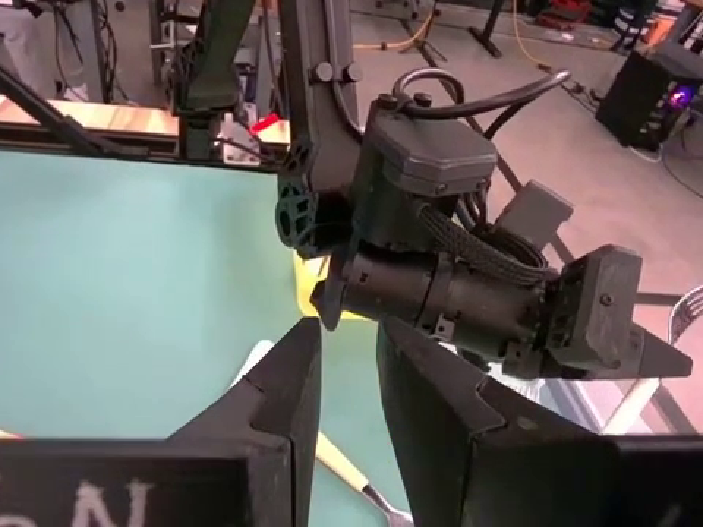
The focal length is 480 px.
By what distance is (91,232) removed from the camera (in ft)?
1.69

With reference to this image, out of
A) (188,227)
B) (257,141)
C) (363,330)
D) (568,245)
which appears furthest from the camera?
(568,245)

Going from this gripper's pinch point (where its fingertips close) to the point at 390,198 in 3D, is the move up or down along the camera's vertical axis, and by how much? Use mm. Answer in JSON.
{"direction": "up", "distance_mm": 50}

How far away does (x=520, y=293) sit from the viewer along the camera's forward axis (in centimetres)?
27.2

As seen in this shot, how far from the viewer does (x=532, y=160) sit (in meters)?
2.85

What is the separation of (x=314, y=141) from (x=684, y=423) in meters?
1.78

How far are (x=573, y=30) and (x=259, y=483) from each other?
232.05 inches

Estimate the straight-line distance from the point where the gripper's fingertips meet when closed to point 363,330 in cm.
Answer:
39.0

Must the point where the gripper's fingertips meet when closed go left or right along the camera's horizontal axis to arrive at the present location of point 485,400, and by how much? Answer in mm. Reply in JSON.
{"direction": "right", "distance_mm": 18}

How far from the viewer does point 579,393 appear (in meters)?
0.45

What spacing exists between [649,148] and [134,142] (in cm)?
348.7

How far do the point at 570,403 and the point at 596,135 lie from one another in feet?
10.98

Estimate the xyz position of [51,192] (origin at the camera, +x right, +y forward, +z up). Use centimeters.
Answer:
(-36.5, 54.8, 8.7)

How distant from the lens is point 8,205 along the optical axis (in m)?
0.52

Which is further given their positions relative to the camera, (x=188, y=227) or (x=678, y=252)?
(x=678, y=252)

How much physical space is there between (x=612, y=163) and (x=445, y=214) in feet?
10.54

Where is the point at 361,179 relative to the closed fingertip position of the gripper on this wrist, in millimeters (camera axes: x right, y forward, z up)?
(3, 149, 63)

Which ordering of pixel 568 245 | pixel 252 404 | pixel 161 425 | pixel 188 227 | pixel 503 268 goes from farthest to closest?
pixel 568 245 > pixel 188 227 > pixel 161 425 > pixel 503 268 > pixel 252 404

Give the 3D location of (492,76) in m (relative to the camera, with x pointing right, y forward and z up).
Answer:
(1.081, 3.729, 1.439)

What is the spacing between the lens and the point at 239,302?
48.8 centimetres

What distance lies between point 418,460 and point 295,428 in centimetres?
3.4

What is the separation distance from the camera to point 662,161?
3151 mm

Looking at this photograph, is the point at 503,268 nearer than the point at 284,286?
Yes

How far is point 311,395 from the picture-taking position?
74 mm

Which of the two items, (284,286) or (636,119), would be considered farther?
(636,119)

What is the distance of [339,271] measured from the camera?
293mm

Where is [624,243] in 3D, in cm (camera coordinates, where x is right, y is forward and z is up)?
(128.6, 234.2, 9.4)
